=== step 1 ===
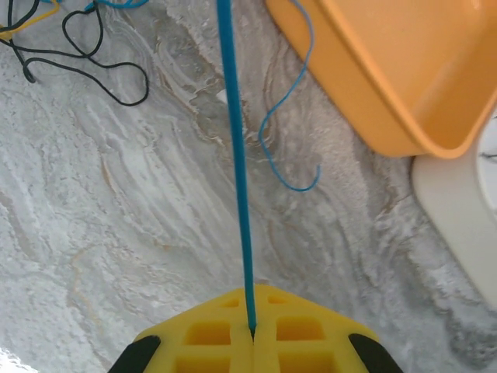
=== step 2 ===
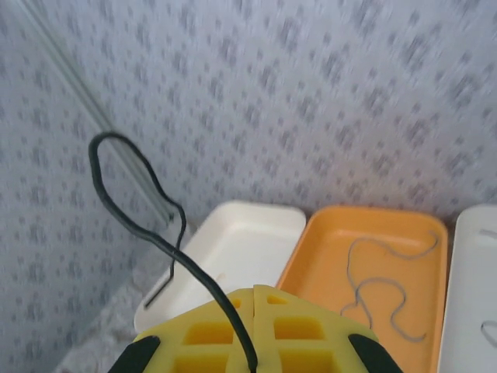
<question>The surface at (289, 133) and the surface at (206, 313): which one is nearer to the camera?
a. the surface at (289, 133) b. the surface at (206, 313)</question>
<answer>b.</answer>
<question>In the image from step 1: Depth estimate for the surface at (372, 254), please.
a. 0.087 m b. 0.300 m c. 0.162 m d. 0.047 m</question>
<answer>b.</answer>
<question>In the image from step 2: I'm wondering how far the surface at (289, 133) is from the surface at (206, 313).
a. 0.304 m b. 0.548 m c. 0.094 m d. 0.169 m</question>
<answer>b.</answer>
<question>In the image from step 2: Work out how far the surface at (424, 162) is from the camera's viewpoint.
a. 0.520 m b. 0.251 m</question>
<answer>a.</answer>
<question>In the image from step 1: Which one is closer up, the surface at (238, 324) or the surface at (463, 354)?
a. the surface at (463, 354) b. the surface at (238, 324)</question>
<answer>b.</answer>
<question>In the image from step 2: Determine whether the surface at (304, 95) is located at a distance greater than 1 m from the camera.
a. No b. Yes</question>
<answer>a.</answer>
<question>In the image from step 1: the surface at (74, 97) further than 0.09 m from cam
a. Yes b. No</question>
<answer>a.</answer>
